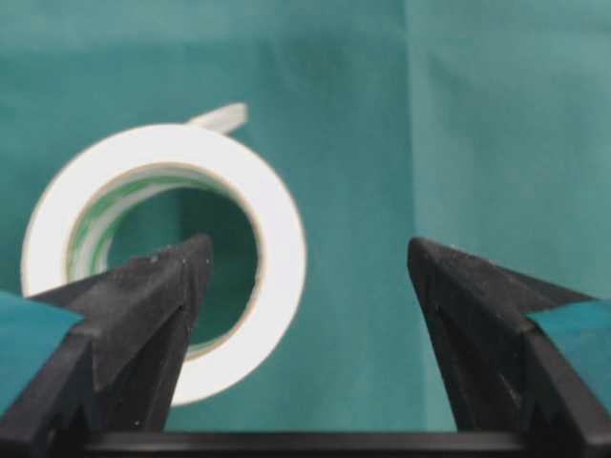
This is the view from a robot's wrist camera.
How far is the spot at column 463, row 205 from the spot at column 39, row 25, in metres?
0.238 metres.
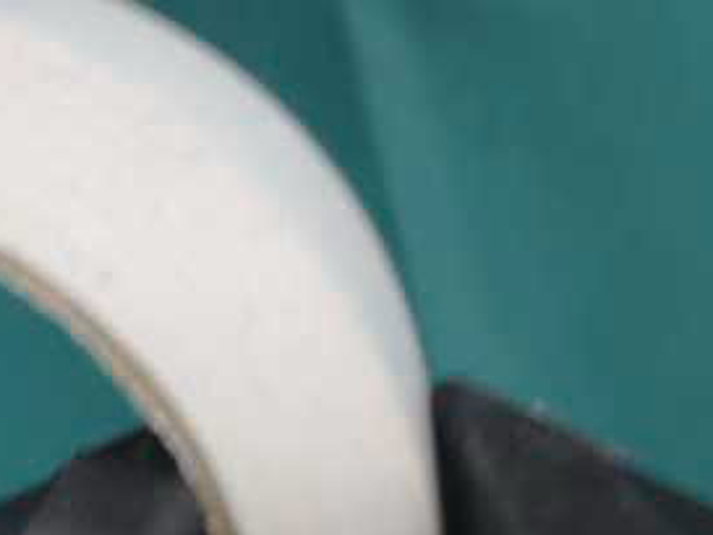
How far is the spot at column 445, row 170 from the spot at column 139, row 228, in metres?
0.206 metres.
